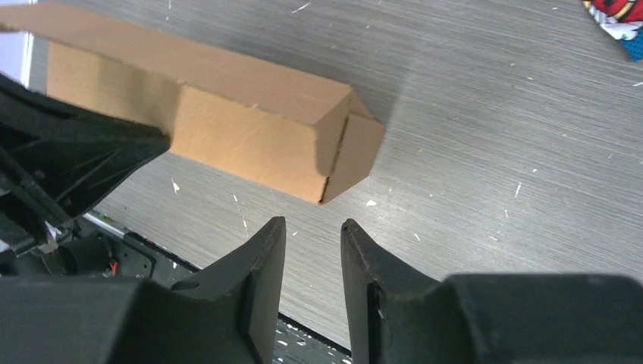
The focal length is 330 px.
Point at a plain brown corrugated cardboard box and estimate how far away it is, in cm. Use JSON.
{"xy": [298, 140], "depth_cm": 21.2}
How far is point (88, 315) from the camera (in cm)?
3.2
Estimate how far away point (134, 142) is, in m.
0.214
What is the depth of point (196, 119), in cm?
23.3
